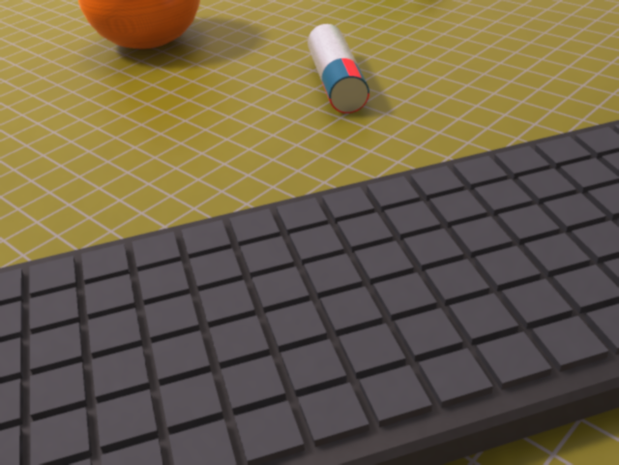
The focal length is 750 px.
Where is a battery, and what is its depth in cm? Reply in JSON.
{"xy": [338, 69], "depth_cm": 38.0}
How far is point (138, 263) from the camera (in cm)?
27.2
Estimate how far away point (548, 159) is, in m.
0.31
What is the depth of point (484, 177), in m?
0.30
